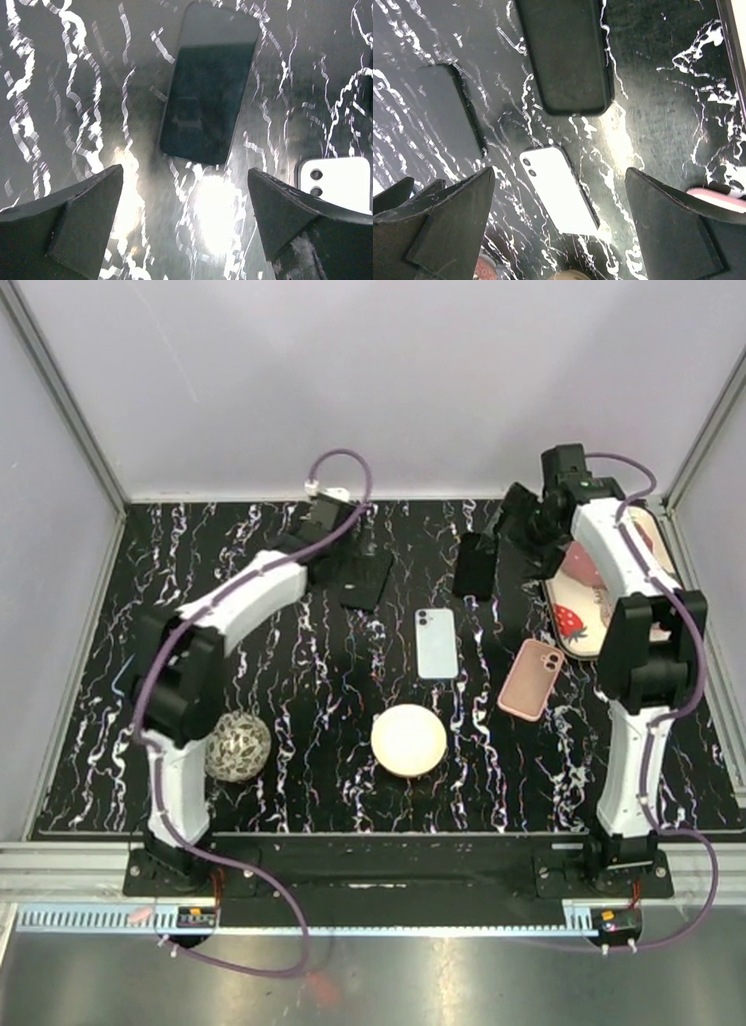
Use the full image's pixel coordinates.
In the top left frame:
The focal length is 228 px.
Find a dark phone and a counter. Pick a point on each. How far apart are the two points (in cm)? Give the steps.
Dark phone: pixel (208, 87), depth ≈ 22.0 cm
Counter: pixel (70, 87), depth ≈ 21.7 cm
Difference in the image plane ≈ 13.3 cm
Depth difference = 22.0 - 21.7 = 0.3 cm
Total distance = √(difference in the image plane² + depth difference²) = √(13.3² + 0.3²) = 13.3 cm
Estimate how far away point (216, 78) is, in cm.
21.9
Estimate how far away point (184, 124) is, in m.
0.223
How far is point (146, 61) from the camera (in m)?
0.216
